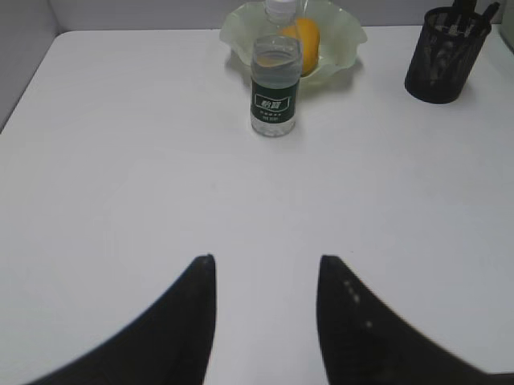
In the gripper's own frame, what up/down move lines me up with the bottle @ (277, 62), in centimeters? The up/down move of the end effector in its own frame that lines it up with the bottle @ (277, 62) is 3.7 centimeters up.
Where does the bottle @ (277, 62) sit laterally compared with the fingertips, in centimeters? The side offset from the fingertips to the bottle @ (277, 62) works out to 1.8 centimeters to the right.
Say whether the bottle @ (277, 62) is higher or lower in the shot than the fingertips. The bottle @ (277, 62) is higher in the shot.
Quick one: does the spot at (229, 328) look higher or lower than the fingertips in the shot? The spot at (229, 328) is lower in the shot.
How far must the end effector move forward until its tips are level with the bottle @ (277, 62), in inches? Moving straight along its axis, the tool tip reaches the level of the bottle @ (277, 62) after 13.6 inches.
